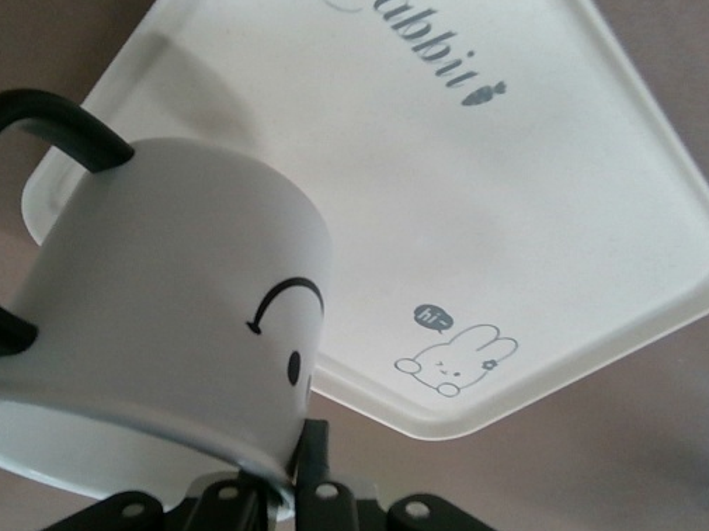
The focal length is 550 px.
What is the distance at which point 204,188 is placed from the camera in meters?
0.13

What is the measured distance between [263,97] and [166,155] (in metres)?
0.08

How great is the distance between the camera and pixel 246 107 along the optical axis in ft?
0.68

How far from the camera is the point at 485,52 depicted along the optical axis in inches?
7.97

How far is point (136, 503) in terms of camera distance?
10.8 cm

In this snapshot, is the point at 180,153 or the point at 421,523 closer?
the point at 421,523

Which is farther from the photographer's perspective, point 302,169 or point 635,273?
point 635,273

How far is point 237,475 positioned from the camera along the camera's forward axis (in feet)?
0.42

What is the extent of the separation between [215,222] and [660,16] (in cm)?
18.3

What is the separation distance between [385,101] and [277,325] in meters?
0.12

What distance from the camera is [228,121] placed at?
209 millimetres

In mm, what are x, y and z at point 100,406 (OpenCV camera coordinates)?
(-46, 25, 95)

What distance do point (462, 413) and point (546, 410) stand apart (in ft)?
0.20

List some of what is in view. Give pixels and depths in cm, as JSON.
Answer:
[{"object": "cup", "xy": [152, 343], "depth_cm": 10.5}, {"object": "tray", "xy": [487, 160], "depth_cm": 23.6}]

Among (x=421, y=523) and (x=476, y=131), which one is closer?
(x=421, y=523)

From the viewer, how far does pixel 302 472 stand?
130 millimetres

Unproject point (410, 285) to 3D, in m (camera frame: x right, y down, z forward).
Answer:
(0.029, 0.011, 0.284)

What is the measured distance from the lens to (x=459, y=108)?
0.712 ft
